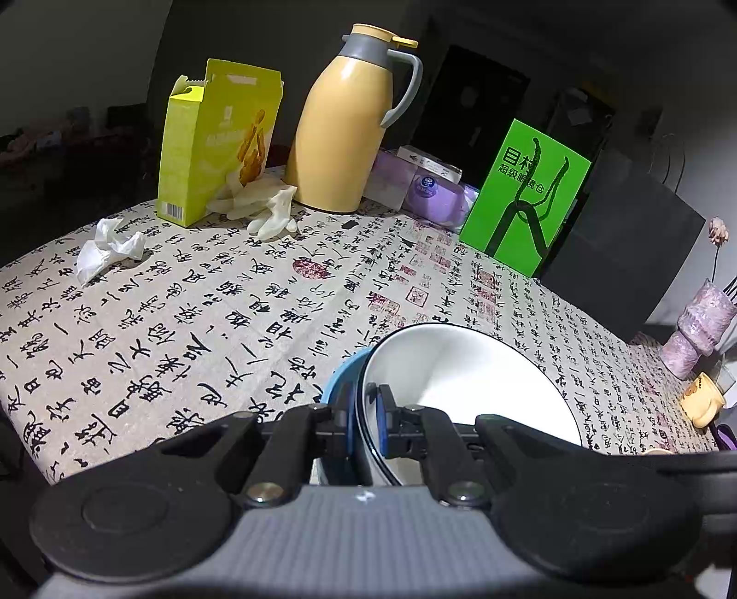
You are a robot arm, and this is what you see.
Prompt: How far apart, point to point, are the point at (x=410, y=269) and the point at (x=632, y=225)? Answer in millimeters. Return JSON.
Response: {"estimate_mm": 483}

Prompt: From where this photo was taken, how far away is the point at (x=498, y=460)? Answer in millimeters. Return JSON.
Response: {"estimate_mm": 76}

Prompt: How far is the point at (x=632, y=225) from where the picture was taken? Answer in millimeters. Return JSON.
Response: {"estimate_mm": 524}

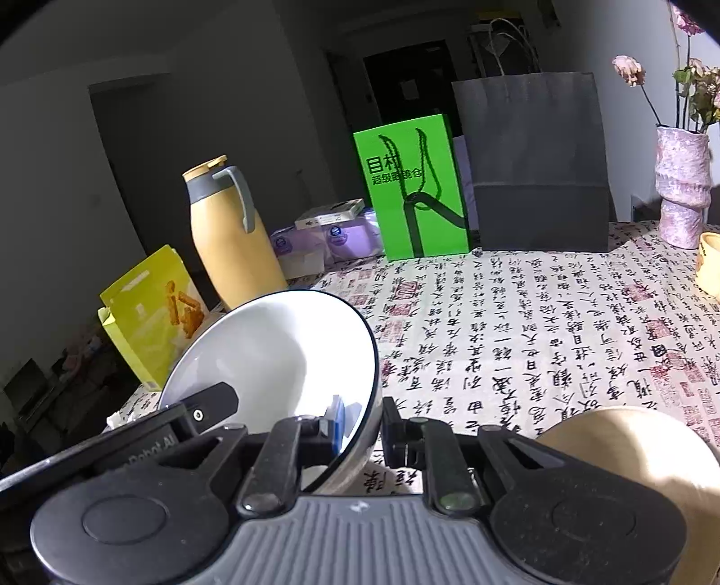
Prompt: How far apart, point to point, are the point at (x=525, y=75) and the point at (x=544, y=87)? Answer in millimeters. Return JSON.
Response: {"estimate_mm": 39}

Prompt: From where this photo was taken, how far away is the point at (x=171, y=169)? Answer in millimeters. Return JSON.
Response: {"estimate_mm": 2700}

Prompt: How far is the point at (x=544, y=87) from where the picture was taken? Answer in millimeters. Return JSON.
Response: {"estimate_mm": 388}

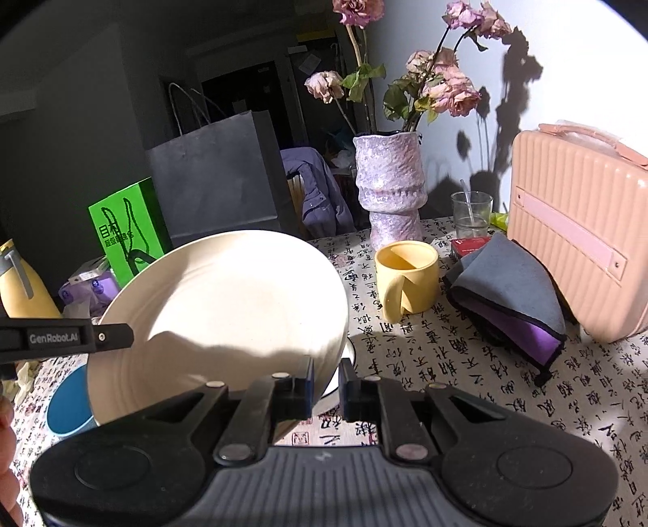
Prompt: How far apart, point to point, are the point at (x=218, y=305) and the point at (x=175, y=148)? Answer in millimeters. Return JSON.
Response: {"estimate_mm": 451}

Prompt: From where this photo was taken, how far away is the point at (x=433, y=399)? Answer in millimeters. Return JSON.
Response: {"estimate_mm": 76}

Prompt: How far is the point at (x=175, y=148) from where the picture was taken? Answer in millimeters. Return JSON.
Response: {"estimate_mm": 487}

